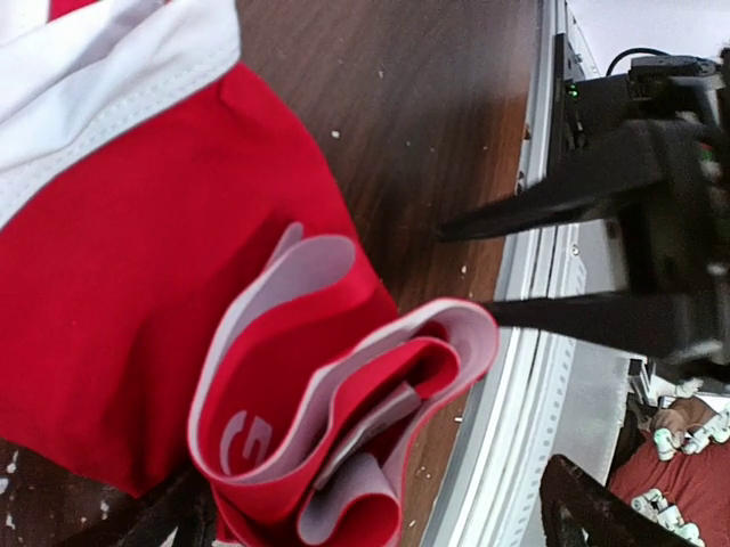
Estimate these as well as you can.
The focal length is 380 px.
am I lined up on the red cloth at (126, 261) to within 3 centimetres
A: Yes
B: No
B: No

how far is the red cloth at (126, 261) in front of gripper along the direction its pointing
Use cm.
0.8 centimetres

